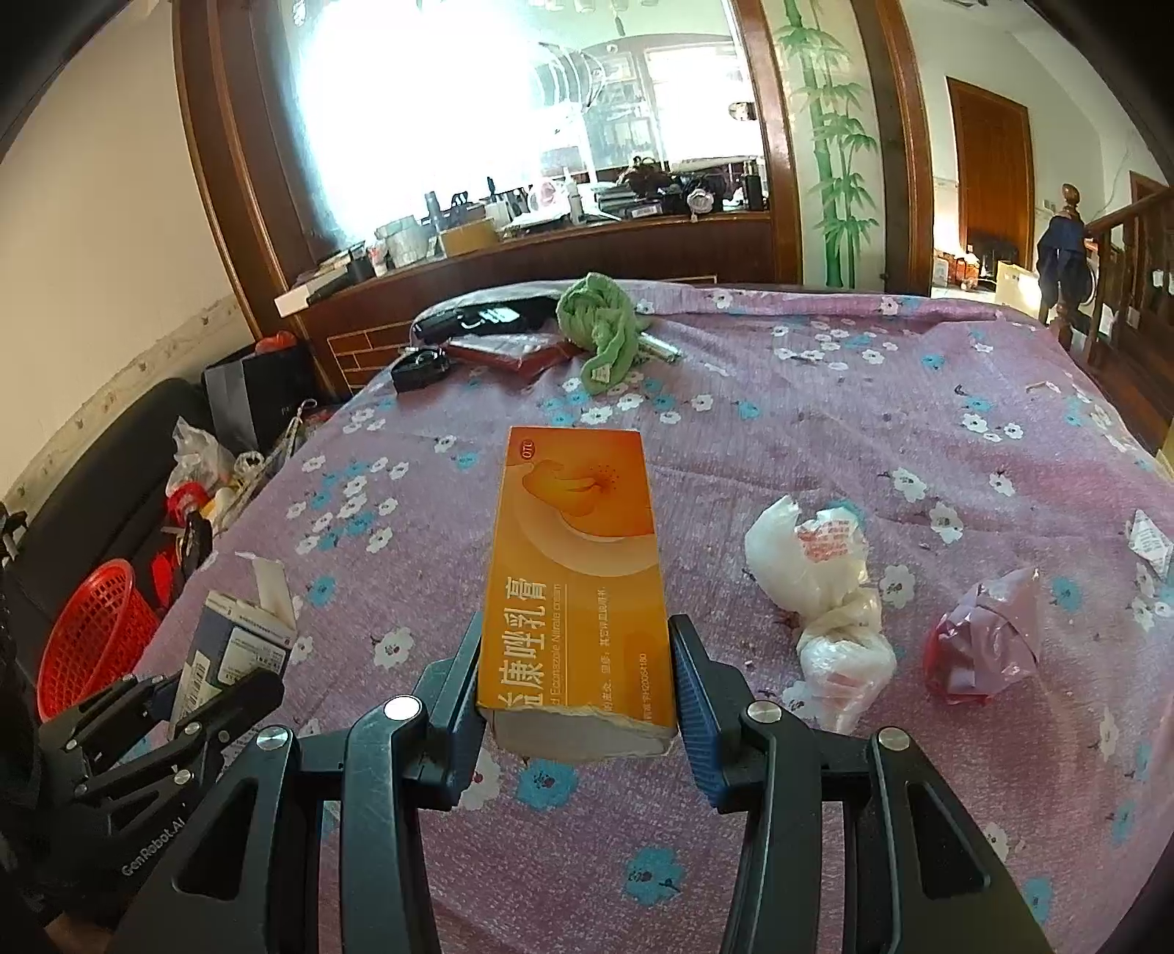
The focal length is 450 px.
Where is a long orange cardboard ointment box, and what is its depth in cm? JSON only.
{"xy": [577, 566], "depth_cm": 11.5}
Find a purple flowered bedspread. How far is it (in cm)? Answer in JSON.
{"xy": [881, 412], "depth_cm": 27.3}
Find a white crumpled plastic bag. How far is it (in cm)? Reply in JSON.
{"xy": [822, 580], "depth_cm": 15.5}
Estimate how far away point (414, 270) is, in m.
0.775
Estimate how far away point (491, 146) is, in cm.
71.4
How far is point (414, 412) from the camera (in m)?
0.413
